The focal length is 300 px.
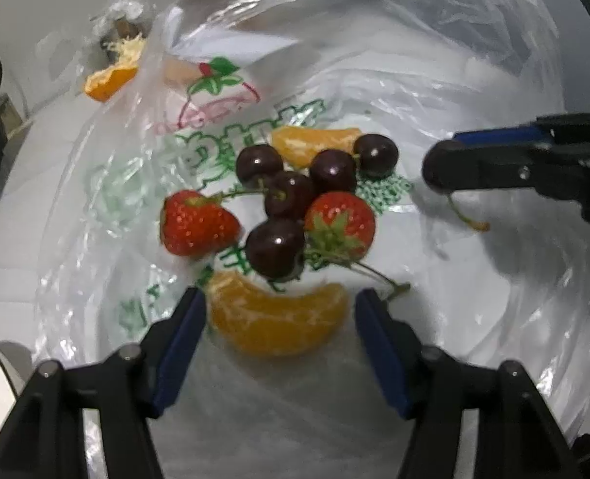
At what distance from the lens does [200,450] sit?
0.095 meters

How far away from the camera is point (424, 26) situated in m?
0.142

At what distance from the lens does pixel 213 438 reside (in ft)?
0.325

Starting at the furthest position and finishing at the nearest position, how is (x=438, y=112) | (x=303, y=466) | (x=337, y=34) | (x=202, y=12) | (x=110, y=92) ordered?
1. (x=110, y=92)
2. (x=438, y=112)
3. (x=337, y=34)
4. (x=202, y=12)
5. (x=303, y=466)

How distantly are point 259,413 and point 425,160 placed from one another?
133 mm

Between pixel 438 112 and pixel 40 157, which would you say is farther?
pixel 40 157

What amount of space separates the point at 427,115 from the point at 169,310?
0.677ft

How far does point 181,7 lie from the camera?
0.384 feet

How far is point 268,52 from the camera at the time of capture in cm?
14.9

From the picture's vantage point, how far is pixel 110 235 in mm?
131

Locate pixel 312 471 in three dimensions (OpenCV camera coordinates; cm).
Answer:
(0.8, 9.0, 8.9)

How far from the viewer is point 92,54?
0.316 metres

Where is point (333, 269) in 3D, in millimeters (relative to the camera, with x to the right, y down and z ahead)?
(18, 15, 141)

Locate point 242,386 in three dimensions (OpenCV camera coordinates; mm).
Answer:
(-21, 62, 113)

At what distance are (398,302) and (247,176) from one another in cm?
10.4

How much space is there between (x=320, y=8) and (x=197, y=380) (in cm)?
20.3

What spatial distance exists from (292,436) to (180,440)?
0.047 meters

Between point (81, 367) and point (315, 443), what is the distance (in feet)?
0.288

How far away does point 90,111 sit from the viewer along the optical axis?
288 millimetres

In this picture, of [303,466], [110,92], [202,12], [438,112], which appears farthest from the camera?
[110,92]

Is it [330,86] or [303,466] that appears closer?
[303,466]

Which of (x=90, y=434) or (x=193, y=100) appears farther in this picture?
(x=193, y=100)

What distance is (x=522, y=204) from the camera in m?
0.145
